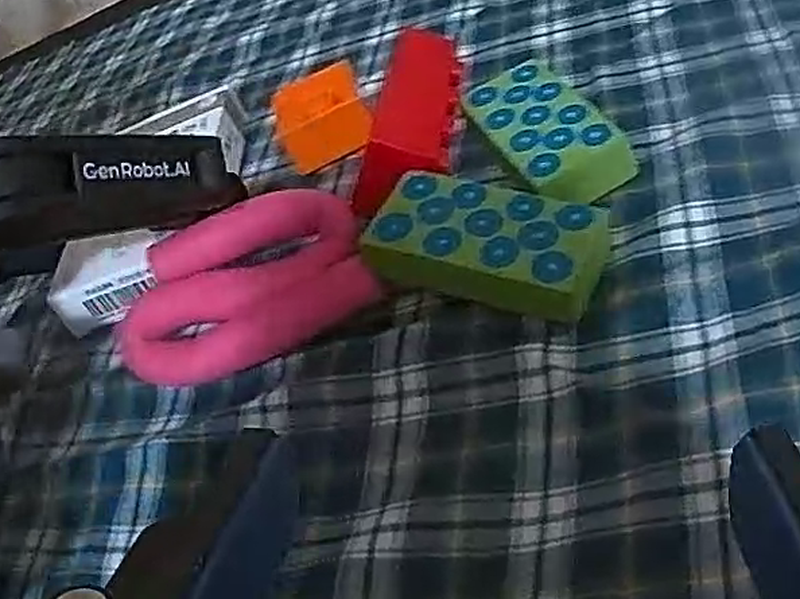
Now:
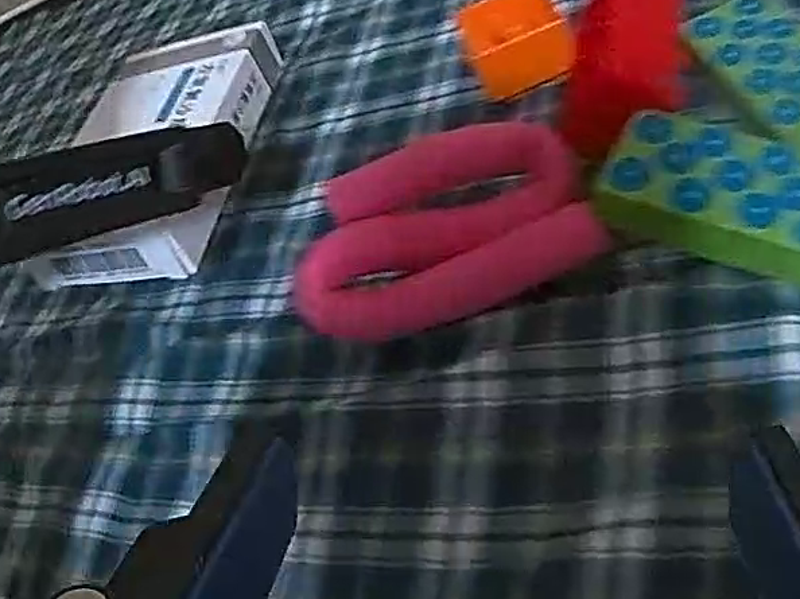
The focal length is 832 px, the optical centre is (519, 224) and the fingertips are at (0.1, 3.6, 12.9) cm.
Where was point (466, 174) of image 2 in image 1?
[263, 237]
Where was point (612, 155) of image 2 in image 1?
[379, 212]
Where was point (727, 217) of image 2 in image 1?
[472, 259]
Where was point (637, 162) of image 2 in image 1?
[401, 217]
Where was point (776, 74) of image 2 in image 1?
[539, 133]
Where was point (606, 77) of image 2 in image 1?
[382, 145]
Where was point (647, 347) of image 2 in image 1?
[408, 378]
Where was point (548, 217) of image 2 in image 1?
[328, 270]
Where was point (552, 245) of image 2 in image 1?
[331, 294]
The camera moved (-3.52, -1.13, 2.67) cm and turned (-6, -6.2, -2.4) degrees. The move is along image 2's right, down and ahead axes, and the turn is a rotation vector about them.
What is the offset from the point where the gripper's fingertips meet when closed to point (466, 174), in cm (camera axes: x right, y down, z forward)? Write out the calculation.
Match in image 1: (263, 237)
Lens distortion: too large to triangulate
Estimated depth ~ 21.3 cm
Right of the camera = (x - centre x) * depth / focal length = (466 - 519) * 21.3 / 832 = -1.4 cm
Down from the camera = (y - centre y) * depth / focal length = (174 - 224) * 21.3 / 832 = -1.3 cm
Offset = (right, down, depth) - fingertips = (-1.4, -1.3, 21.3) - (0.1, 3.6, 12.9) = (-1.5, -4.9, 8.4) cm
Would closing now pinch that exact spot? no
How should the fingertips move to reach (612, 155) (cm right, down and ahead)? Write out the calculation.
Match in image 1: (379, 212)
Lens distortion: small
Corrected for the turn = (379, 212) rotated by (6, 6.2, 2.4) degrees = (472, 121)
Parallax in x = 472 - 612 = -140 px
Pixels from centre = 472 - 519 = -47 px
Depth = (focal length * move right - pixels from centre * move ahead) / parallax = (832 * (-3.52) - (-47) * 2.67) / (-140) = (-2928.64 - (-125.49)) / (-140) = -2803.15 / (-140) = 20.0 cm
Right of the camera = (x - centre x) * depth / focal length = (612 - 519) * 20.0 / 832 = 2.2 cm
Down from the camera = (y - centre y) * depth / focal length = (155 - 224) * 20.0 / 832 = -1.7 cm
Offset = (right, down, depth) - fingertips = (2.2, -1.7, 20.0) - (0.1, 3.6, 12.9) = (2.1, -5.3, 7.1) cm
Would closing now pinch that exact spot? no
